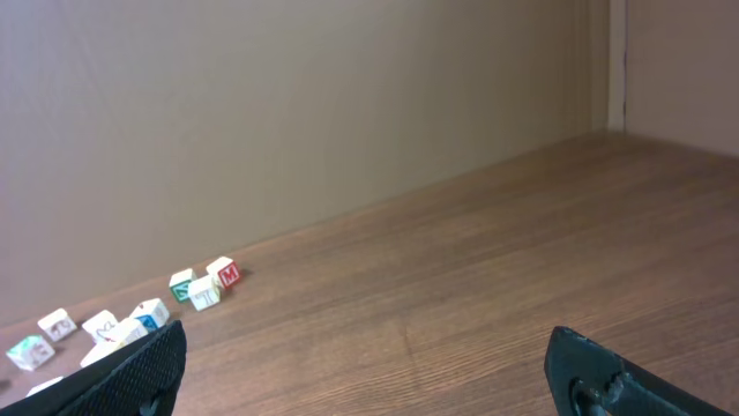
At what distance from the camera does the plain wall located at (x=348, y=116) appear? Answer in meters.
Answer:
Around 0.586 meters.
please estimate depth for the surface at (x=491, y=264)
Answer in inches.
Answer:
Around 16.5 inches.
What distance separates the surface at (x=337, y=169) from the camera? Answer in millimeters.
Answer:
Around 615 millimeters.
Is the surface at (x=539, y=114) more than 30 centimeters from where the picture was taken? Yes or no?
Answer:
Yes.
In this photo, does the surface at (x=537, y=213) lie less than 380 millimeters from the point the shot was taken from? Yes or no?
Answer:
No.
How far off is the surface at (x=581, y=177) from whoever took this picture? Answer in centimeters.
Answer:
Around 53.9 centimeters.
